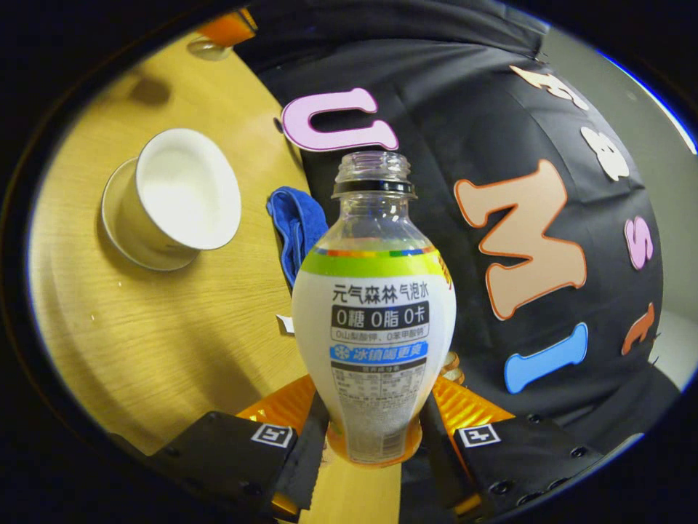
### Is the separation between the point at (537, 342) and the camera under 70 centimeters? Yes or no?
yes

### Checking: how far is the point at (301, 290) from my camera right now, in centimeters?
It's 7.3 centimeters away.

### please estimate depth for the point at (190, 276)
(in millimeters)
About 187 millimeters.

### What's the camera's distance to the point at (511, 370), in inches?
Roughly 17.3 inches.

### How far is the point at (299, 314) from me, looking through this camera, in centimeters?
About 7.4 centimeters.

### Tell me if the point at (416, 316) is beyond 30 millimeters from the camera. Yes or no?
yes

